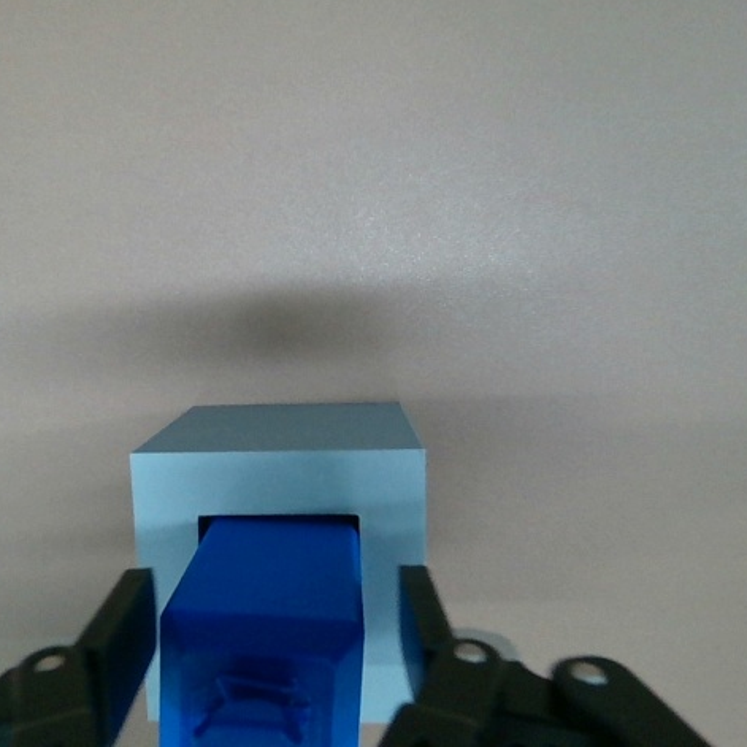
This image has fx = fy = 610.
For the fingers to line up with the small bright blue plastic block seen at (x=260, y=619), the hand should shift 3 millimeters to the left.
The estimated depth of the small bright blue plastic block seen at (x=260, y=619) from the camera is 136 millimeters.
